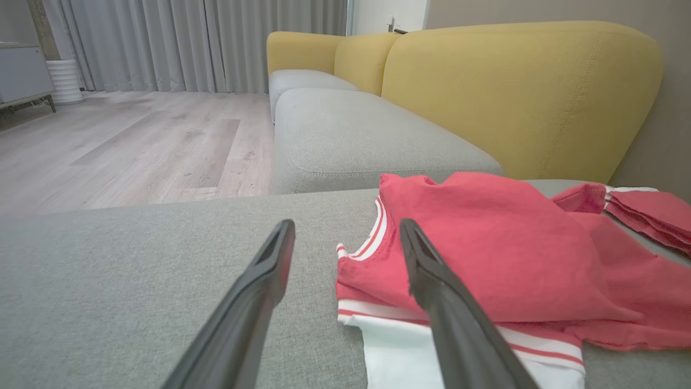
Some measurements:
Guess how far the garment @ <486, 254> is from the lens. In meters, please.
0.19 m

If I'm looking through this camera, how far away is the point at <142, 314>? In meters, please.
0.18 m

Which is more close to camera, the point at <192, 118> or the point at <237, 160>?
the point at <237, 160>

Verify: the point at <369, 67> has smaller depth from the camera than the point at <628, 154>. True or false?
false

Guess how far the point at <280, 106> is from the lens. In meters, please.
1.18 m

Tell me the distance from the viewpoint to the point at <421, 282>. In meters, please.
0.08 m

